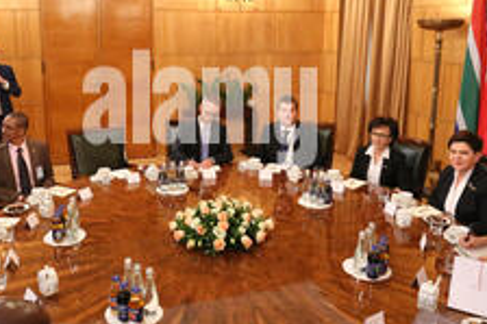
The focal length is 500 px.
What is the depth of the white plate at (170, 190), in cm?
351.2
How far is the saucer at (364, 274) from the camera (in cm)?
231.8
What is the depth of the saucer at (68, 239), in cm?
270.3
